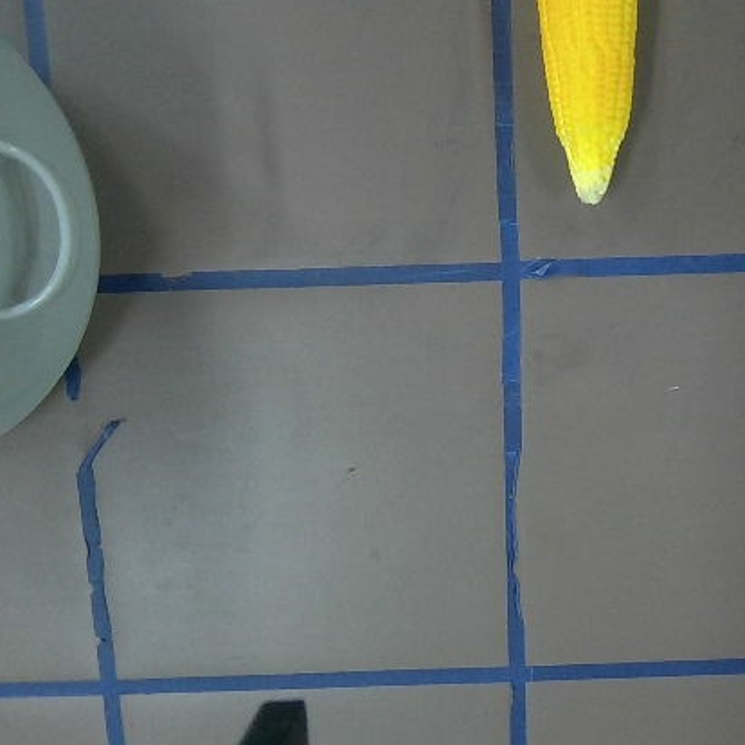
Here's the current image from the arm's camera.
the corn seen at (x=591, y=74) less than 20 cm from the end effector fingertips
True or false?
false
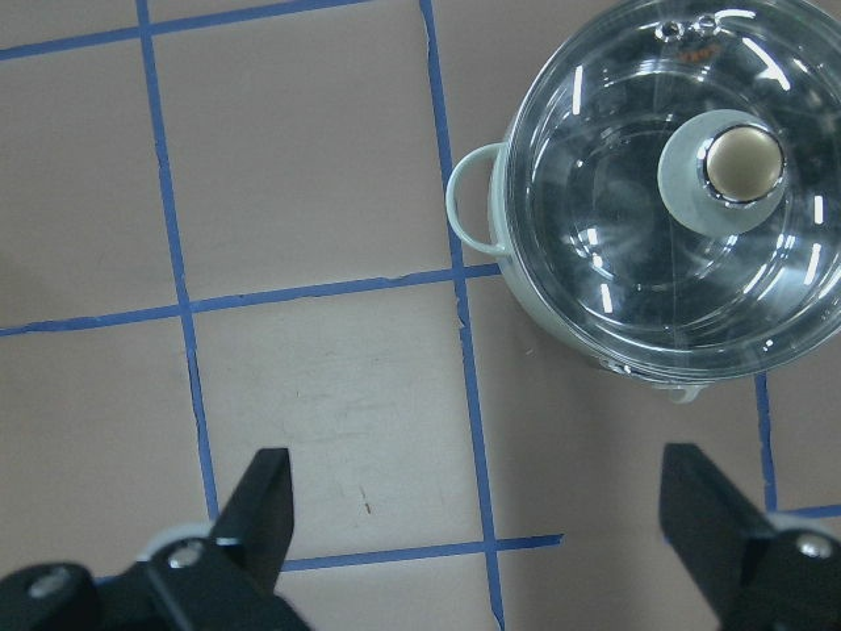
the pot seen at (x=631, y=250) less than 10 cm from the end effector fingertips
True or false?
false
